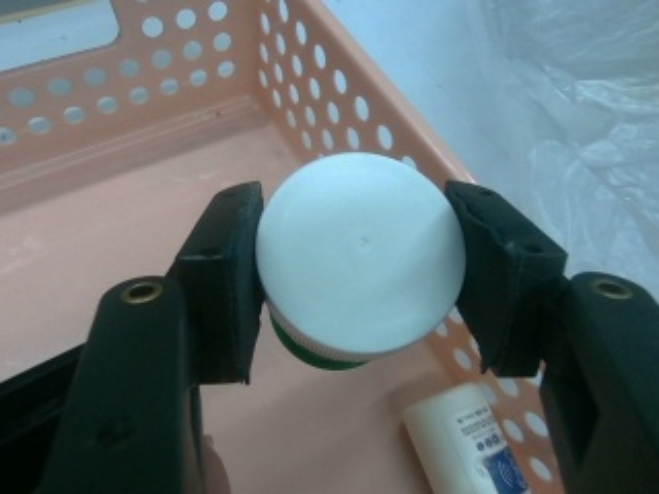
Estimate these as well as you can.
Query: Can you measure the white-lidded jar at (361, 254) to the small white tube at (464, 453) (cm)?
Result: Somewhere around 10.5 centimeters.
Query: Please check if the white-lidded jar at (361, 254)'s width goes beyond 7 centimeters. Reply YES or NO.
Result: NO.
Query: Please identify which of the white-lidded jar at (361, 254) and the small white tube is nearest the camera.
Result: Should be the white-lidded jar.
